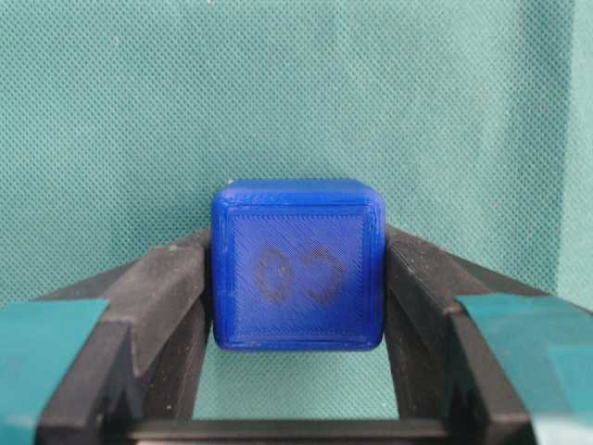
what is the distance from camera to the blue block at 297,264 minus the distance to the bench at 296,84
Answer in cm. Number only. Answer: -3.2
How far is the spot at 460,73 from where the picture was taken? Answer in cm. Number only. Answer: 16.7
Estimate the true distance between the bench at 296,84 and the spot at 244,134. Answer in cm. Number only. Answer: 2.0
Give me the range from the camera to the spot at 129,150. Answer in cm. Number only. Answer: 17.1
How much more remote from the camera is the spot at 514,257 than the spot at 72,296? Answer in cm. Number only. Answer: 7.3
